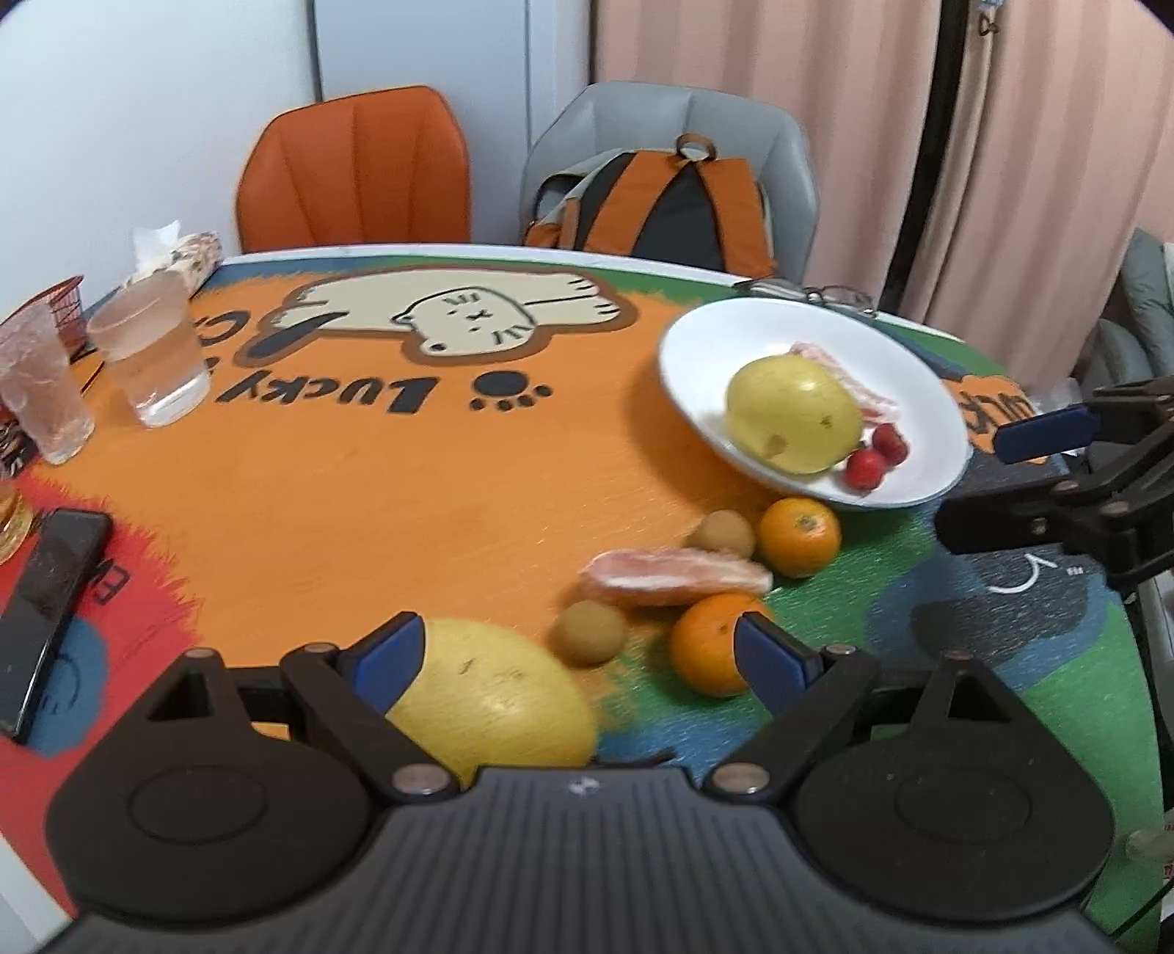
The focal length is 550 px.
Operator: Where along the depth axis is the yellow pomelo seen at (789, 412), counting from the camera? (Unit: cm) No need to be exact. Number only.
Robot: 26
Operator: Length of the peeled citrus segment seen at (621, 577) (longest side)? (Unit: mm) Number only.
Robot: 80
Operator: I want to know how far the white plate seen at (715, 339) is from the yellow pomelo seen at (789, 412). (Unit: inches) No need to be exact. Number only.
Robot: 4
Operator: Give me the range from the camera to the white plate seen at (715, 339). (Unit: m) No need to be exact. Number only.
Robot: 0.35
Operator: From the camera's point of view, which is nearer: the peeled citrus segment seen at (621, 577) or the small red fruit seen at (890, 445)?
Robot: peeled citrus segment
